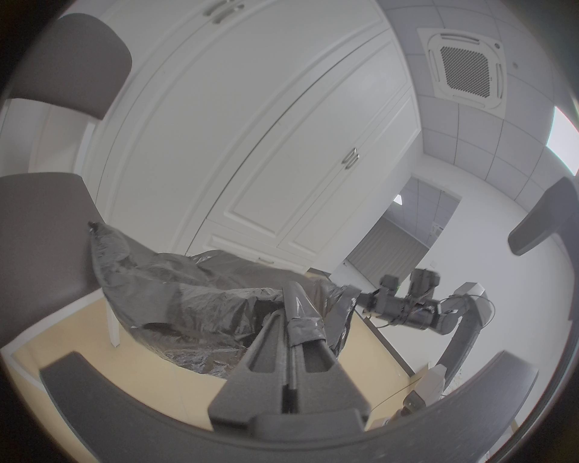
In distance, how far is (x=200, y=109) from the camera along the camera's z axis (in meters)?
0.344

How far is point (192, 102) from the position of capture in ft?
1.050

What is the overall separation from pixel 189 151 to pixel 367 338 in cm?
239.5

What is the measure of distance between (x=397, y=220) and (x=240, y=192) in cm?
652.8

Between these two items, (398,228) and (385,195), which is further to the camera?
(398,228)

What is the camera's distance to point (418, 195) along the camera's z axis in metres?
3.176

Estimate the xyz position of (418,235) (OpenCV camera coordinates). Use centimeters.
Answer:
(479.5, 15.6, 477.3)

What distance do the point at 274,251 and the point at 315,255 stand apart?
343 mm

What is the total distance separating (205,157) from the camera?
43.3cm

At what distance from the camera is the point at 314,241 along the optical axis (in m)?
0.961

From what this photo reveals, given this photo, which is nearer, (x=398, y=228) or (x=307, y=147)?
(x=307, y=147)

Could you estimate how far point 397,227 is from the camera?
5770 millimetres

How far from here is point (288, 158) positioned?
1.879ft

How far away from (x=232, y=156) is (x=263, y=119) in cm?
16.0

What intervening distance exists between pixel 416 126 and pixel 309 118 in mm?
960

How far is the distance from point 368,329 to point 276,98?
99.86 inches

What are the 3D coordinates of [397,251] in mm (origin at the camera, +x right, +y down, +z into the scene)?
(4318, 785, 5478)

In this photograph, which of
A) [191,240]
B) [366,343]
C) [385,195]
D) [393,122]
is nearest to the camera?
[191,240]

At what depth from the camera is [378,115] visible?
62.7 centimetres

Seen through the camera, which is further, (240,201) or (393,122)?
(393,122)

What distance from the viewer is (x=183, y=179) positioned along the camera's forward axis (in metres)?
0.435

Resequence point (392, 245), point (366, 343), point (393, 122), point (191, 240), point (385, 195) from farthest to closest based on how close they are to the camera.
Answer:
point (392, 245)
point (385, 195)
point (366, 343)
point (393, 122)
point (191, 240)

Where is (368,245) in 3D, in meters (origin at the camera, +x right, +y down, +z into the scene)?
(3.459, 0.614, 6.327)
